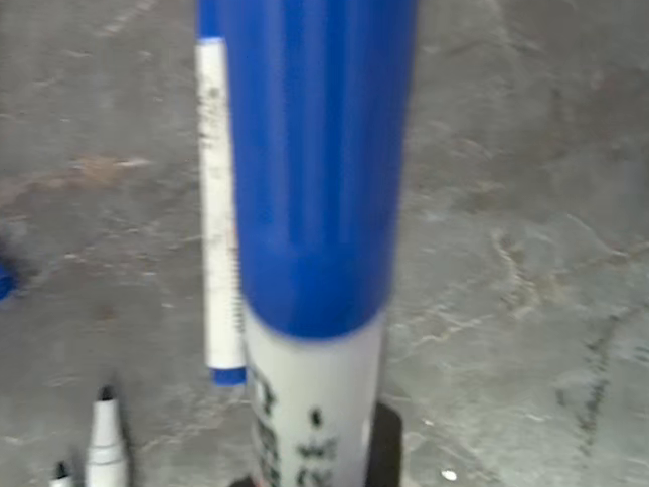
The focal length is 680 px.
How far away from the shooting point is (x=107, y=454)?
0.25m

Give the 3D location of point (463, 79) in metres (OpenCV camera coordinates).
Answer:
(0.040, -0.045, 0.192)

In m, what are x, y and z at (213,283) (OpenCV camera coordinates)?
(-0.035, 0.011, 0.219)

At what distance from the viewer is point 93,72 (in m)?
0.25

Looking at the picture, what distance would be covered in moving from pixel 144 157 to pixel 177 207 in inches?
0.88

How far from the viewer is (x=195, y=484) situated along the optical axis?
0.800ft

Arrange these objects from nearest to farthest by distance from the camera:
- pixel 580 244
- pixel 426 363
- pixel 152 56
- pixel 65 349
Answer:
pixel 580 244 → pixel 426 363 → pixel 152 56 → pixel 65 349

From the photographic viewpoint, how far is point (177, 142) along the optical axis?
0.774 ft

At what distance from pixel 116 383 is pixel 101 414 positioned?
1.1cm

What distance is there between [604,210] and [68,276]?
0.625 feet

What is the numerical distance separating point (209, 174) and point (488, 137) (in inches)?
3.44

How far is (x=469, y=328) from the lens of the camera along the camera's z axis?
0.651 ft

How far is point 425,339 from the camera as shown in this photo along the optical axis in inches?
8.05

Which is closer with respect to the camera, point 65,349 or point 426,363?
point 426,363

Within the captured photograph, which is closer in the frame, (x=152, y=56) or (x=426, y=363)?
(x=426, y=363)

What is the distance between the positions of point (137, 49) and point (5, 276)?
0.10 metres

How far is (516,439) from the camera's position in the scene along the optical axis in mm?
196

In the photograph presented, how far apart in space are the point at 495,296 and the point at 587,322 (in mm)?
24

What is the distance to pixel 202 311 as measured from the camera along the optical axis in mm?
237

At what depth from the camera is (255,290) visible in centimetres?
5.8

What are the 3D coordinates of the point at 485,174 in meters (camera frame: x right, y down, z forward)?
(0.045, -0.019, 0.192)

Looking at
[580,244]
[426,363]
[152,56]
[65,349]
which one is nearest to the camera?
[580,244]
